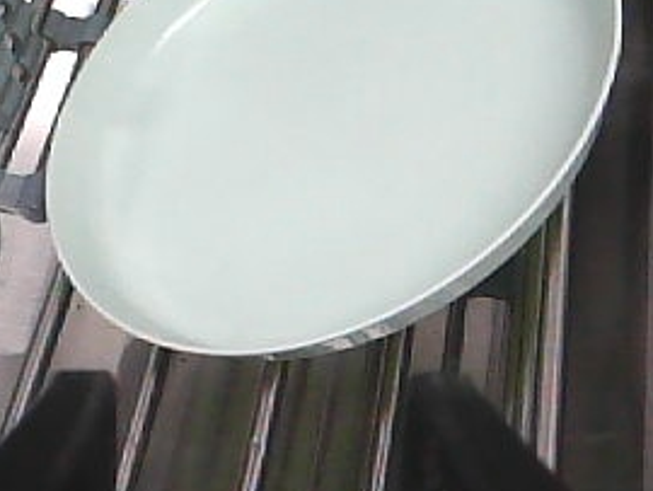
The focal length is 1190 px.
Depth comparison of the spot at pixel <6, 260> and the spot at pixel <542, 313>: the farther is the spot at pixel <6, 260>.
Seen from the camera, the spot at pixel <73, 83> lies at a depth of 15.2 inches.
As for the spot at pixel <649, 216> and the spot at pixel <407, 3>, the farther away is the spot at pixel <407, 3>.
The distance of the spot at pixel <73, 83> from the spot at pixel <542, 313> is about 7.0 inches.
